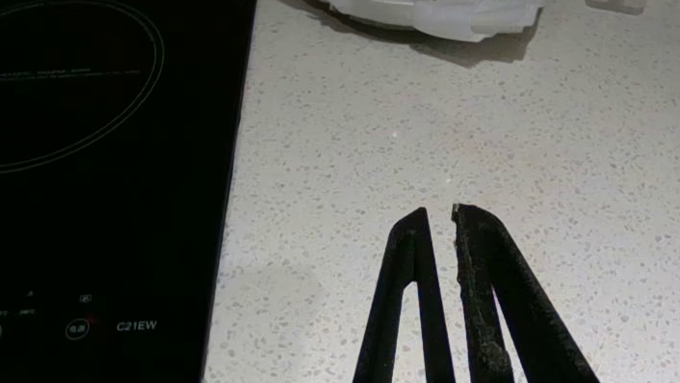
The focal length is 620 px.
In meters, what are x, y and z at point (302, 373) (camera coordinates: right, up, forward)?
(-0.019, -0.093, 0.312)

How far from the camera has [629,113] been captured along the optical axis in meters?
0.41

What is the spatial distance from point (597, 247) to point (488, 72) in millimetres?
160

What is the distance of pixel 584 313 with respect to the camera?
0.32 m

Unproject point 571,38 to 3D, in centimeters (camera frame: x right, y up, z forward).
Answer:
(17.3, 11.4, 46.1)

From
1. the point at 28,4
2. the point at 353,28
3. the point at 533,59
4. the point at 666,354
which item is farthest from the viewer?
the point at 28,4

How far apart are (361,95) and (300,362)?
0.20 metres

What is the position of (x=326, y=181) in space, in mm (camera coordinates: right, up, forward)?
(-8, 5, 393)

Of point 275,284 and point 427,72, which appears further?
point 427,72

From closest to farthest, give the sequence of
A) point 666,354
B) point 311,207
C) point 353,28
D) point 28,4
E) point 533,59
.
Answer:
point 666,354 < point 311,207 < point 533,59 < point 353,28 < point 28,4

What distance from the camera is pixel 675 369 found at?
292mm

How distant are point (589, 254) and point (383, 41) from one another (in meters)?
0.23

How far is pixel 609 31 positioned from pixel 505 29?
0.10 m

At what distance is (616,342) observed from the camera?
30.4 cm

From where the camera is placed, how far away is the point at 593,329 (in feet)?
1.02

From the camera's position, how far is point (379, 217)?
371 millimetres

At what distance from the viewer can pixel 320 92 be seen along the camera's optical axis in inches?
17.58

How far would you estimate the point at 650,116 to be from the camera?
404 millimetres

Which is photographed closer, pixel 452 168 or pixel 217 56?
pixel 452 168

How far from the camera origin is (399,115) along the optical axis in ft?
1.40

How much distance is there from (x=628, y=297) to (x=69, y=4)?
1.557ft

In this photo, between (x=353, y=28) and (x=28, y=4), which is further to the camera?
(x=28, y=4)

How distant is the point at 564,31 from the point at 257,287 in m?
0.30
